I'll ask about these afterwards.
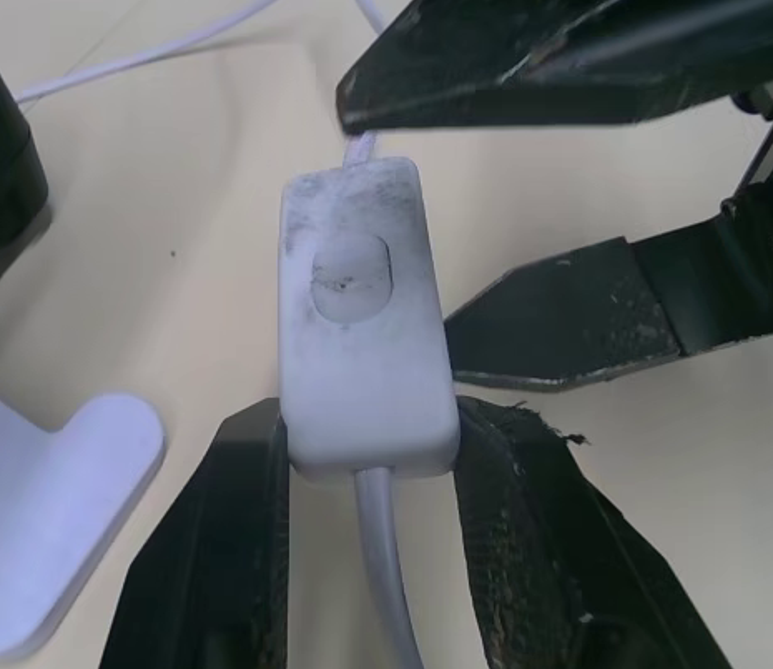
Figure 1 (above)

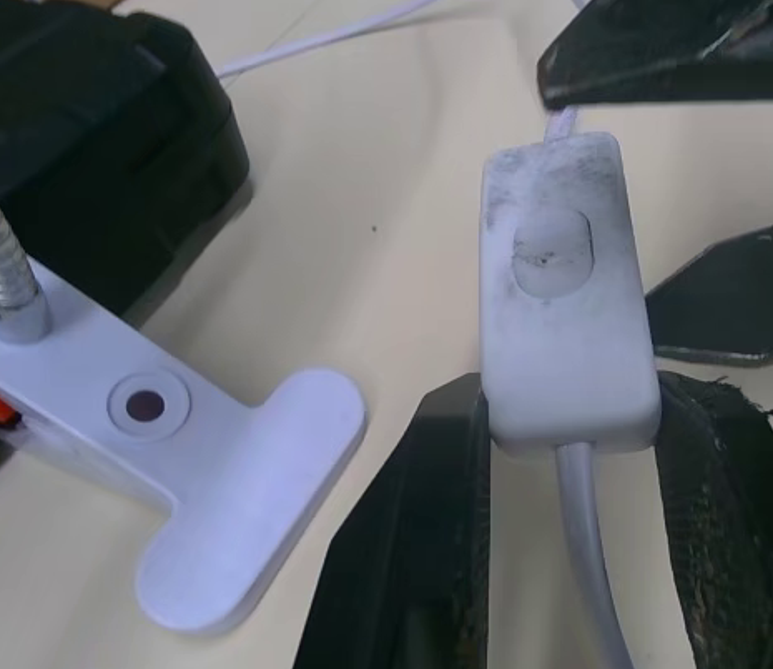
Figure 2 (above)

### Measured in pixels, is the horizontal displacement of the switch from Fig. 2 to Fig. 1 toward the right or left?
left

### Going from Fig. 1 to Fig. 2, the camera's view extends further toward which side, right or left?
left

